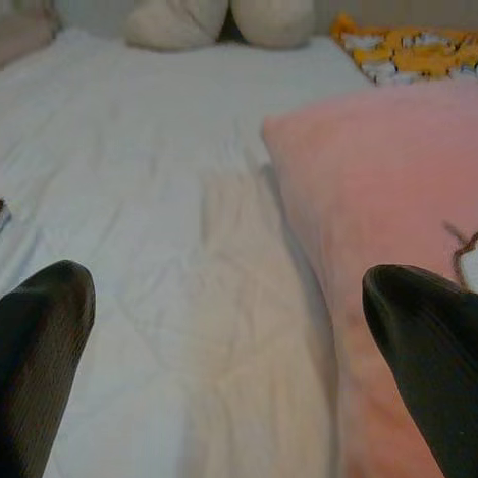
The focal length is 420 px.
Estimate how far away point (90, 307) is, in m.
0.103
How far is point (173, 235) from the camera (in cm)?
42.0
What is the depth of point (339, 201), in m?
0.280
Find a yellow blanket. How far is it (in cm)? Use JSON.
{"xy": [404, 55], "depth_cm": 95.7}
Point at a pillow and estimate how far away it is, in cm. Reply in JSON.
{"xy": [170, 35], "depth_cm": 103.1}
